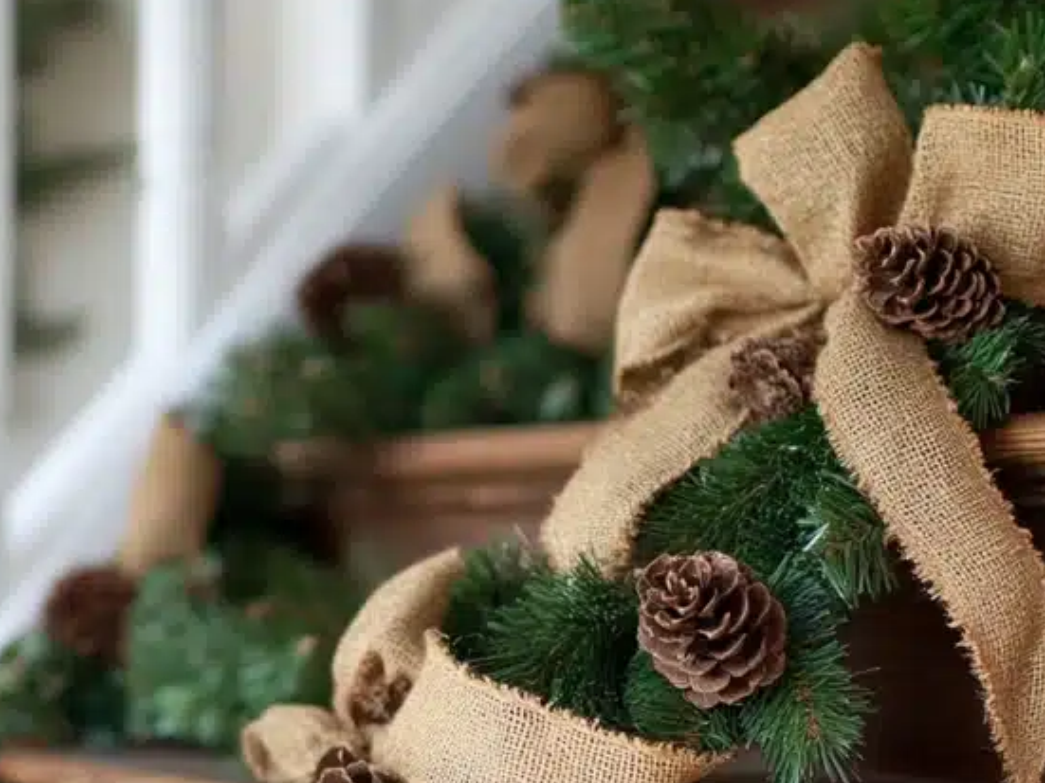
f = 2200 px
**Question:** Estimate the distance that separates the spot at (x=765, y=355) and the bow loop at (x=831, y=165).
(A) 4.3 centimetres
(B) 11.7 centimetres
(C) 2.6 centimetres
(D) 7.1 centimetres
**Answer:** D

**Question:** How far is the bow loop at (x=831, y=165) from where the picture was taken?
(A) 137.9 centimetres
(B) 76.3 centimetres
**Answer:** B

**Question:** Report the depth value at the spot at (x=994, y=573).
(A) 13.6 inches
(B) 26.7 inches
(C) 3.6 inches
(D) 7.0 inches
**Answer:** B

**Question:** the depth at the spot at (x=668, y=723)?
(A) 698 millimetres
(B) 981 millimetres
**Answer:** A

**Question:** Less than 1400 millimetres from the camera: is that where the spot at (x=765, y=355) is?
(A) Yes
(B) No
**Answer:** A

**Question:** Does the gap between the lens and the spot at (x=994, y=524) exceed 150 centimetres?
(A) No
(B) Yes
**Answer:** A

